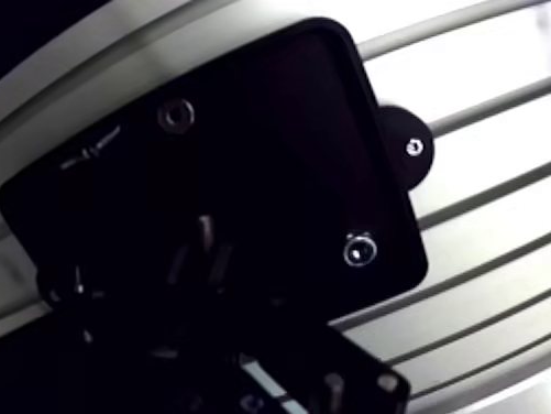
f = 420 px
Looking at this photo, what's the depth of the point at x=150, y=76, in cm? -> 18.9 centimetres
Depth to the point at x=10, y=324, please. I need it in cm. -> 25.7 centimetres
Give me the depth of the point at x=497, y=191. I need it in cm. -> 22.2 centimetres
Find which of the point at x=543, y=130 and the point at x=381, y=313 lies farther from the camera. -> the point at x=381, y=313
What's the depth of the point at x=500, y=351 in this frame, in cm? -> 27.5 centimetres
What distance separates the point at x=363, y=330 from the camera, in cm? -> 25.9 centimetres
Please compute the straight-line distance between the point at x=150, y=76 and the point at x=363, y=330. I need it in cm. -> 19.6 centimetres
